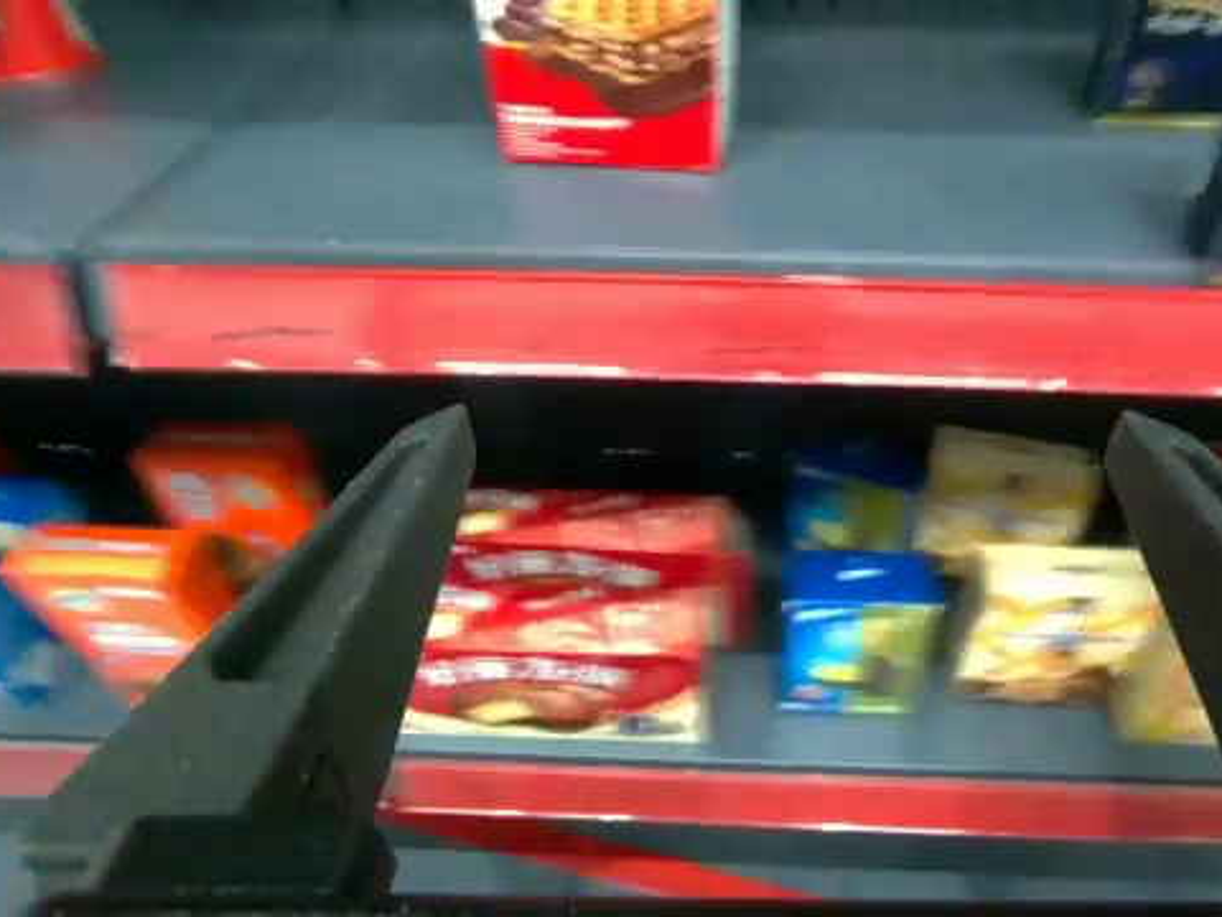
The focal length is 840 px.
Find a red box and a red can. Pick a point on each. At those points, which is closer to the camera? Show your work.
Red box: at (607, 67), depth ≈ 35.0 cm
Red can: at (14, 39), depth ≈ 44.8 cm
Comparison: 35.0 < 44.8
Answer: red box
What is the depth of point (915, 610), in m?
0.586
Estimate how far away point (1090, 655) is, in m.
0.647
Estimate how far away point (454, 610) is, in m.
0.587
